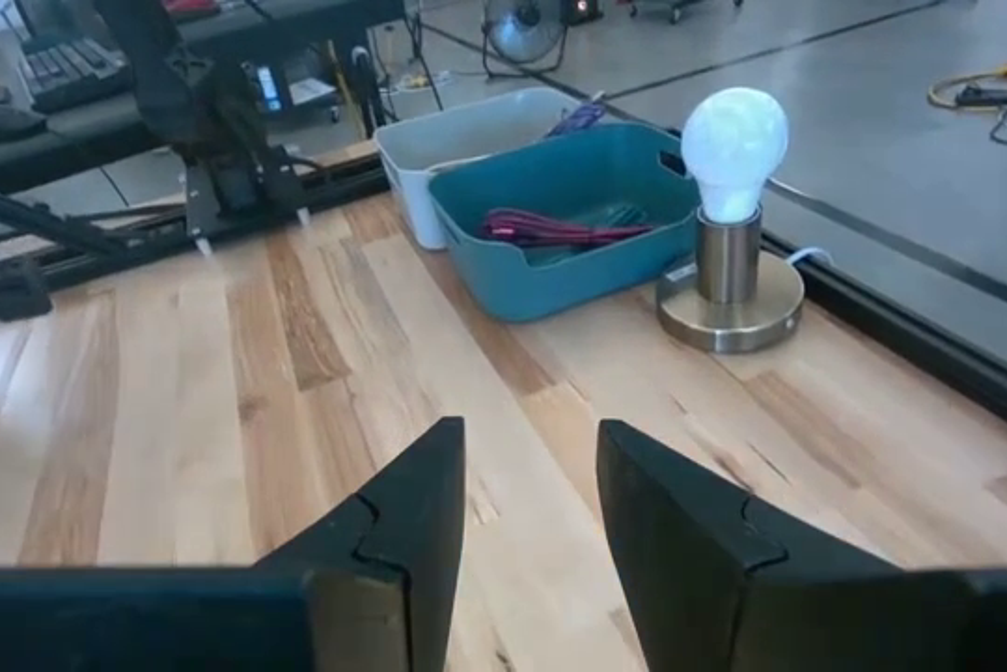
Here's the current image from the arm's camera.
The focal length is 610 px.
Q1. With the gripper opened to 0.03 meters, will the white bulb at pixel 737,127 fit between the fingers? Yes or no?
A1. no

